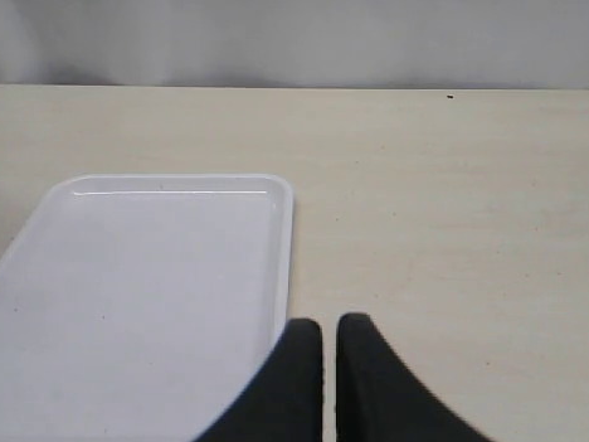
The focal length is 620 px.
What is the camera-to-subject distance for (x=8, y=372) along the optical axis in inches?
14.38

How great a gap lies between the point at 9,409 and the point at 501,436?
0.861 feet

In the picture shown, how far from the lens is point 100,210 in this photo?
0.498 metres

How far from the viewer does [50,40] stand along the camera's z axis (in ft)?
2.326

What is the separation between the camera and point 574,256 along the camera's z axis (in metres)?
0.435

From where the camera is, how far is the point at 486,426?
0.325 meters

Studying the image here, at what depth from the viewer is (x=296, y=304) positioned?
0.402m

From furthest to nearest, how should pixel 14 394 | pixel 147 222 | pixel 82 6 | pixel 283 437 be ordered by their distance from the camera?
pixel 82 6 > pixel 147 222 > pixel 14 394 > pixel 283 437

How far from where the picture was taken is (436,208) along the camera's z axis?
1.599ft

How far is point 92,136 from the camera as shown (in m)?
0.613

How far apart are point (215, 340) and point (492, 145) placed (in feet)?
1.081

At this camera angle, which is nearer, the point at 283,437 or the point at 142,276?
the point at 283,437

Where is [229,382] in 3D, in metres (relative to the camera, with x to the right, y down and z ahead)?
(-0.037, 0.091, 0.354)

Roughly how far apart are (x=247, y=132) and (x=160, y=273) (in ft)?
0.717

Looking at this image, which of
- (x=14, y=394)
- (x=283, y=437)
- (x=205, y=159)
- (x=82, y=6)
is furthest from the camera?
(x=82, y=6)

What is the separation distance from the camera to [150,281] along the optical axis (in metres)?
0.426

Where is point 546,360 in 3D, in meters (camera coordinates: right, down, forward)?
(0.146, 0.081, 0.359)

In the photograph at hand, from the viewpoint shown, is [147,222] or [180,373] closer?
[180,373]

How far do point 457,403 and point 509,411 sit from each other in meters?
0.027

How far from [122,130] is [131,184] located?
12.5 cm

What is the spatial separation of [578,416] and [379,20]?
45.9cm

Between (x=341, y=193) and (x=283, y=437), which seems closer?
(x=283, y=437)

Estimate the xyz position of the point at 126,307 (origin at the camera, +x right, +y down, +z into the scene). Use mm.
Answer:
(-109, 56, 406)
